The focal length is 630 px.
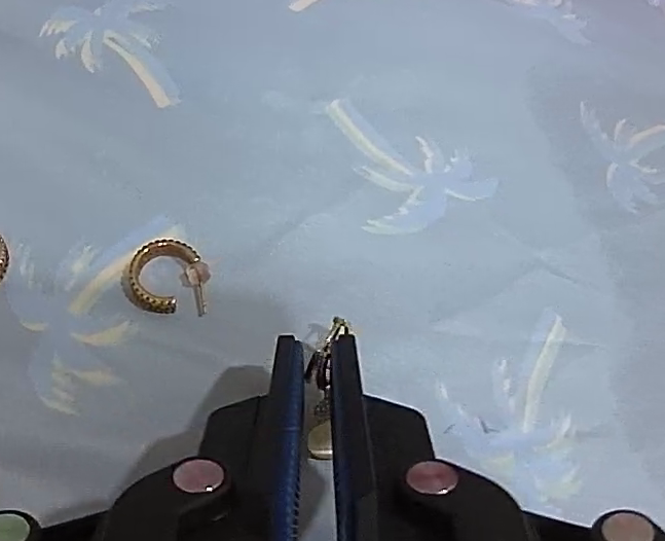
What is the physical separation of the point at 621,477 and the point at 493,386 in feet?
0.137

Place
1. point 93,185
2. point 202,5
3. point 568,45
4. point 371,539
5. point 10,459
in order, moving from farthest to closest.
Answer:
point 568,45 > point 202,5 > point 93,185 > point 10,459 > point 371,539

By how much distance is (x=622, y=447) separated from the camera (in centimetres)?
14.5

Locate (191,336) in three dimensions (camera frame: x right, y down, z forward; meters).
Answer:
(-0.031, 0.015, 0.140)

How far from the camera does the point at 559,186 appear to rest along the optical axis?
18.4 centimetres

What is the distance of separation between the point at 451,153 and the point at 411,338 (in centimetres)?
6.2

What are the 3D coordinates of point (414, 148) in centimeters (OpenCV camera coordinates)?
(2.4, -3.5, 18.0)

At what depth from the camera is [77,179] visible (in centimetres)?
15.3

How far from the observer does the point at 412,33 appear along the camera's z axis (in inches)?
8.15

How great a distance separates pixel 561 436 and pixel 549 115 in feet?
0.357

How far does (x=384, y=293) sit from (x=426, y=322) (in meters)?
0.012

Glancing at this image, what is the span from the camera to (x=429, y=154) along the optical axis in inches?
7.07

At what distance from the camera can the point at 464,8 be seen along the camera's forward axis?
22.0 cm

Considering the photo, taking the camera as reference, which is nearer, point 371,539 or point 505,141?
point 371,539

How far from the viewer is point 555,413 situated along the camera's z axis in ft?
0.481

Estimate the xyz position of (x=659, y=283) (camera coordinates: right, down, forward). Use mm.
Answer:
(98, 6, 173)

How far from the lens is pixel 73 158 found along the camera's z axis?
0.156m

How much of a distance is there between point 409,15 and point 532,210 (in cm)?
8.7

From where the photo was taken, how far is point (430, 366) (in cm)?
14.7

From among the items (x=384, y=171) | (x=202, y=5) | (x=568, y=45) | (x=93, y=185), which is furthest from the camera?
(x=568, y=45)

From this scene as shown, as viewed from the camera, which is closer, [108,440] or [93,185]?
[108,440]

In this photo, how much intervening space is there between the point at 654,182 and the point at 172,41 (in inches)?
6.53

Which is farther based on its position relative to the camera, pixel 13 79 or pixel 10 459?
pixel 13 79
